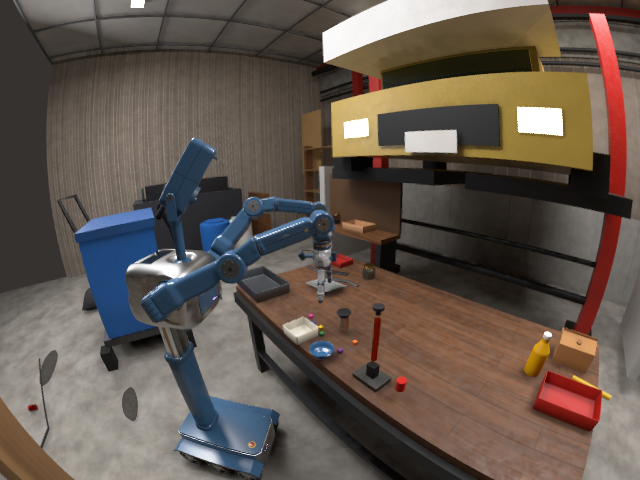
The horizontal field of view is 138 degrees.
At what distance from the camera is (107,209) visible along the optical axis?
14.094ft

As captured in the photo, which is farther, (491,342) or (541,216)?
(541,216)

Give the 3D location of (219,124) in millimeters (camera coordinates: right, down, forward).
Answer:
(-2320, -2666, 5447)

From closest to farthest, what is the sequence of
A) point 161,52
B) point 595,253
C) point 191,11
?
point 595,253
point 191,11
point 161,52

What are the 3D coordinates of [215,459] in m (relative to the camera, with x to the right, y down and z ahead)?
(-0.609, 1.279, 1.092)

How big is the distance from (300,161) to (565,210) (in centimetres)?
623.8

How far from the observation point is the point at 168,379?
192.2 cm

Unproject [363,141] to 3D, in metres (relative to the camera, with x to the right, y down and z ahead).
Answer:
(0.395, -0.894, 2.282)

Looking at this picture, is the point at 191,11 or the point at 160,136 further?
the point at 160,136

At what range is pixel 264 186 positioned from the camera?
6.53 metres

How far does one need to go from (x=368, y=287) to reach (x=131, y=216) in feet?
7.83

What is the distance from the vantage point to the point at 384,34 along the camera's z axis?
157.5 centimetres

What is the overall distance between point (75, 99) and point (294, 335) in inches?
246.21

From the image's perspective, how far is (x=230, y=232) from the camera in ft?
3.95

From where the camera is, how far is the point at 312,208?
1270 mm

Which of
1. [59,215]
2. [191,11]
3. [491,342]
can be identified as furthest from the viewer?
[59,215]

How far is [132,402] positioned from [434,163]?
478.9 cm

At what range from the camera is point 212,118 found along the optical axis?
17.413 feet

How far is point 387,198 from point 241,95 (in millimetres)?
4819

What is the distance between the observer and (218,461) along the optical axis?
1.08m

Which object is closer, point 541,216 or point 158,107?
point 541,216

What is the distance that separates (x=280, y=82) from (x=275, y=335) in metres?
6.63

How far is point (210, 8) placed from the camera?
10.070ft
